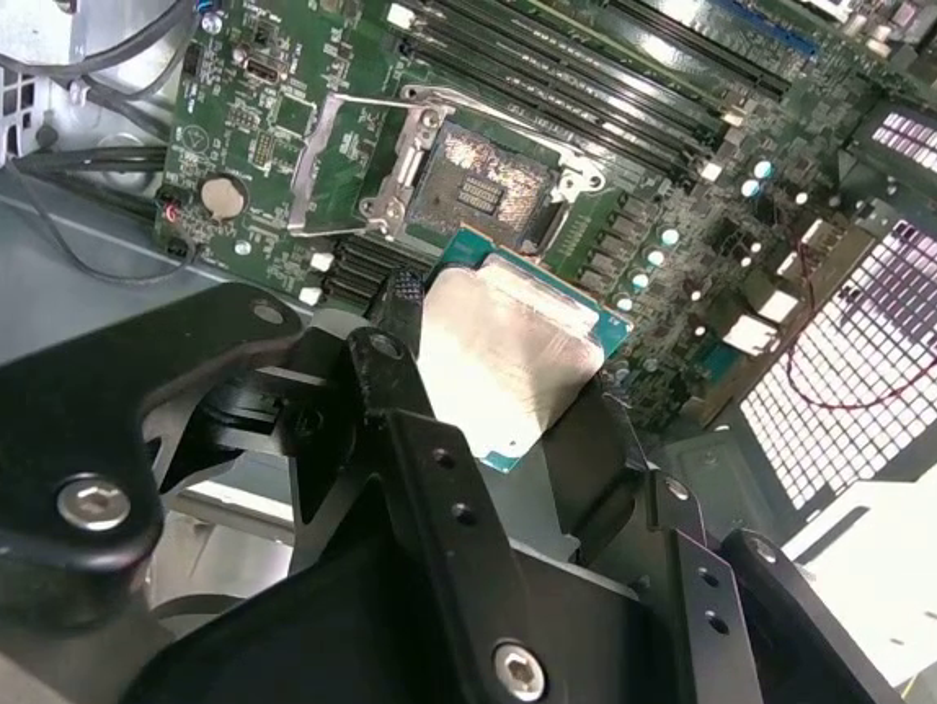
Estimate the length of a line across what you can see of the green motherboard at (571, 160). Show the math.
Actual size: about 27.8 cm
Edge pixels: (219, 31), (793, 242)
Size in the image = sqrt((793 - 219)^2 + (242 - 31)^2) = 612 px
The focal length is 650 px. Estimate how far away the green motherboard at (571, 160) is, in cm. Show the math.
Distance from the camera = focal length * actual size / size in the image = 650 * 27.8 / 612 = 29.5 cm
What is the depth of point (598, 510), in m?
0.124
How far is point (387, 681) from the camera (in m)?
0.064
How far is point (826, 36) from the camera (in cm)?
21.3
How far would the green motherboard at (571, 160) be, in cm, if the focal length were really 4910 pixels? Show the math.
Distance from the camera = focal length * actual size / size in the image = 4910 * 27.8 / 612 = 223.0 cm
